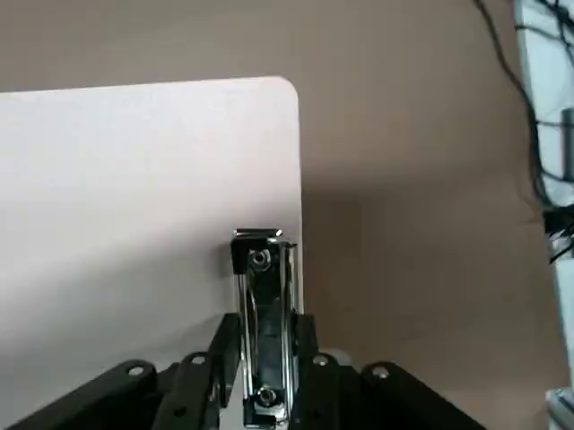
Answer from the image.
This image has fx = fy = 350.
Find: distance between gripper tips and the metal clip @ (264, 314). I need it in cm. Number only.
1.1
